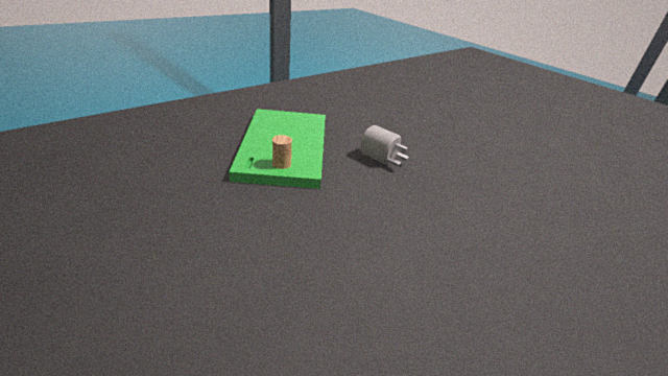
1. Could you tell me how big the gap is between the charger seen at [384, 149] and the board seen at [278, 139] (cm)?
5.3
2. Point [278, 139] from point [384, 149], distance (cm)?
14.5
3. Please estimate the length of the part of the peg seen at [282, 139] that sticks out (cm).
3.5
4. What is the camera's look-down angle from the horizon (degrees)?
35
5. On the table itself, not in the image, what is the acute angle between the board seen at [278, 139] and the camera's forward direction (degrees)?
3
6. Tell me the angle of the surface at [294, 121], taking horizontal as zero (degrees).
0
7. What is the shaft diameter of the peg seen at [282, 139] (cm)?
2.4
